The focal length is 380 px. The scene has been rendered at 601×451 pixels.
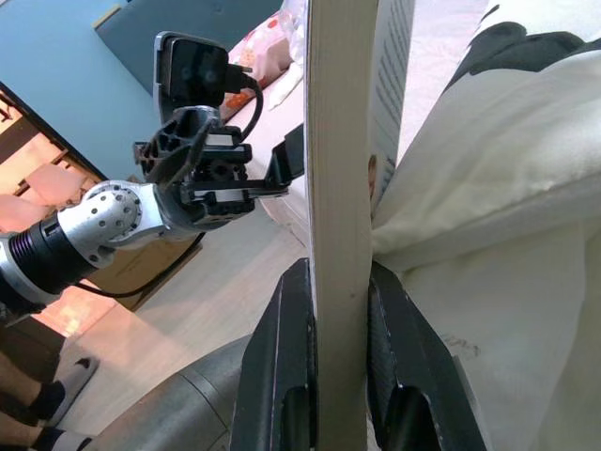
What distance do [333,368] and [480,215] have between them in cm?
5.3

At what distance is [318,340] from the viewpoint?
76 millimetres

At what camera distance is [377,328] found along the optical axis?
2.89 inches

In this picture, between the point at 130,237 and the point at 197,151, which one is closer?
the point at 197,151

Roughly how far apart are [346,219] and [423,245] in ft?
0.110

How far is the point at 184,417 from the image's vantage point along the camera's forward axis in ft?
1.224

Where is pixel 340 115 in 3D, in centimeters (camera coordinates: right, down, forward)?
(0.7, -1.9, 7.0)

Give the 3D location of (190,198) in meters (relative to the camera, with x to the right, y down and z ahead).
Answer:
(-0.068, -0.013, 0.236)

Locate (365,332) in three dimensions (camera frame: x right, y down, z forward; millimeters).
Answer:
(14, 23, 79)

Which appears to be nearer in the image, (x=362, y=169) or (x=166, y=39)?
(x=362, y=169)

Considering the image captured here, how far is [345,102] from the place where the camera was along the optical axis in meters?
0.069

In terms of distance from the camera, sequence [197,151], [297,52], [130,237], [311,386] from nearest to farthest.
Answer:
[311,386] → [197,151] → [130,237] → [297,52]

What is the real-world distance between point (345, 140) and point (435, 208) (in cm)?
4.2

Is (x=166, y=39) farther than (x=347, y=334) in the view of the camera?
Yes

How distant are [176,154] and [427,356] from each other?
191 millimetres

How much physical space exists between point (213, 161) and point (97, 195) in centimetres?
11.0

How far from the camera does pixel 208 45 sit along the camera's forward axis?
247mm

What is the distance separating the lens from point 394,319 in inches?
2.80

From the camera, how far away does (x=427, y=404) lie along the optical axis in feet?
0.199

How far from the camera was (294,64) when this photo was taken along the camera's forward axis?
1.012 meters

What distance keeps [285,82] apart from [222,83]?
2.561 ft

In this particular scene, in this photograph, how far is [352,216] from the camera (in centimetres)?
7.4

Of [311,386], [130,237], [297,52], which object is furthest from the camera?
[297,52]
